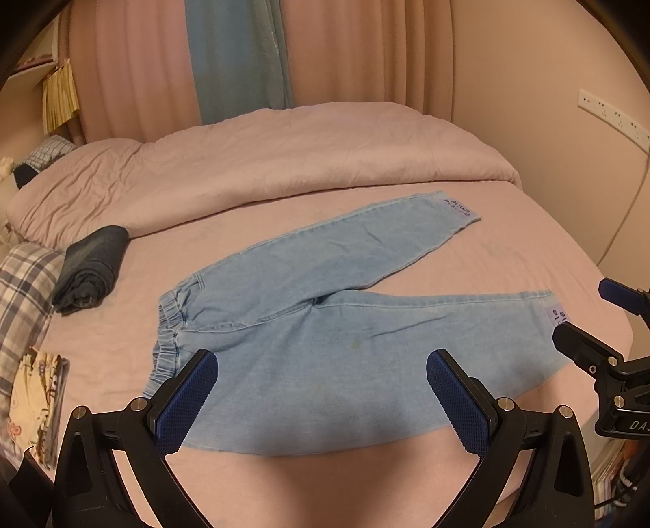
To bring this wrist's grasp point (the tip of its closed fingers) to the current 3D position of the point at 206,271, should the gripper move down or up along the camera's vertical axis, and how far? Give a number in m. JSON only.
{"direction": "up", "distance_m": 0.047}

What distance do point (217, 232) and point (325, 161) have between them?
29.4cm

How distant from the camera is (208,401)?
24.6 centimetres

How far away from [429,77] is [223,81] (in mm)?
1104

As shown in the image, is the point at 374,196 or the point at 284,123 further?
the point at 284,123

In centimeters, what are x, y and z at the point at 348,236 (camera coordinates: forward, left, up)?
(44.6, -4.4, 7.6)

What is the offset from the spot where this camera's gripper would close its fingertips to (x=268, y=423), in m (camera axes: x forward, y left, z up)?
(0.103, 0.060, -0.121)

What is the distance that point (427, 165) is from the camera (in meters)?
0.554

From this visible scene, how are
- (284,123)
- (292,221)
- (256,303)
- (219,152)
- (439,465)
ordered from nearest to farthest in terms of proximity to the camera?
(439,465)
(256,303)
(292,221)
(219,152)
(284,123)

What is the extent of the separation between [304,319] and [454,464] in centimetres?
26.0

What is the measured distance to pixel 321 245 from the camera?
0.427 m

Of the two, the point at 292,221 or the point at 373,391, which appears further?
the point at 292,221

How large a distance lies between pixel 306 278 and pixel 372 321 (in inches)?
4.63

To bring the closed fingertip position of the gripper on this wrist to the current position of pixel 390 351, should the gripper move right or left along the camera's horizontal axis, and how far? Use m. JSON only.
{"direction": "right", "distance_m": 0.081}

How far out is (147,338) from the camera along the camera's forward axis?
32.3 cm

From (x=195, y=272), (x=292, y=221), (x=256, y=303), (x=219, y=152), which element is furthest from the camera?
(x=219, y=152)

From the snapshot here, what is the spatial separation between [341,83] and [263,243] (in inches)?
42.05

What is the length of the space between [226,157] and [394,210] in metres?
0.496

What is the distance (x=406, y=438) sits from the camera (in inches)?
8.49

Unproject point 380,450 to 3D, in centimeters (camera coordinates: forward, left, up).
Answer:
(21.1, -5.8, -17.8)

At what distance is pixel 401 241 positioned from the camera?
425 millimetres

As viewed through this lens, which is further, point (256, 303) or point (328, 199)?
point (328, 199)

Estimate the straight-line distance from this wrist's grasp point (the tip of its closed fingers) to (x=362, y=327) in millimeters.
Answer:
192

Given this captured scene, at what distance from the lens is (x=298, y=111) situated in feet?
2.963

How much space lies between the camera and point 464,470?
17.7 cm

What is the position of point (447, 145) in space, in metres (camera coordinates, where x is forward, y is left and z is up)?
(0.581, -0.353, 0.380)

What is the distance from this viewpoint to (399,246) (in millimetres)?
416
